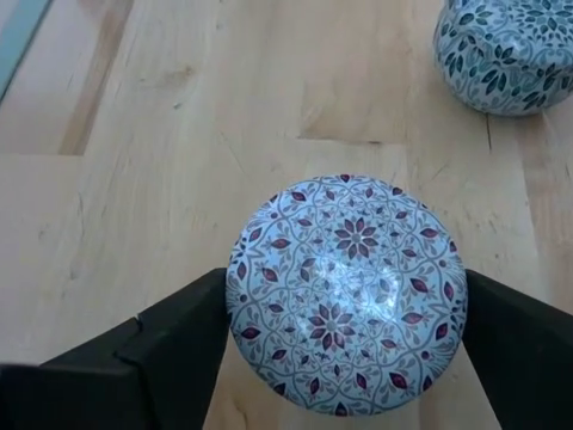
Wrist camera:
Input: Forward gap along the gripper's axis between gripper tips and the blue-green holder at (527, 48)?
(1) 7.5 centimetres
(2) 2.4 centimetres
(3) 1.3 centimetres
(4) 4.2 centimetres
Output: 4
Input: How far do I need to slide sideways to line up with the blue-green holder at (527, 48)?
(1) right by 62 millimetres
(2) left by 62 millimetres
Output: 1
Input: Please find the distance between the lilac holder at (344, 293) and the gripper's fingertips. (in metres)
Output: 0.015 metres
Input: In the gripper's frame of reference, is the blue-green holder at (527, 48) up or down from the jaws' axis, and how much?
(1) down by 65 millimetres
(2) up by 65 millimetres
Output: 2
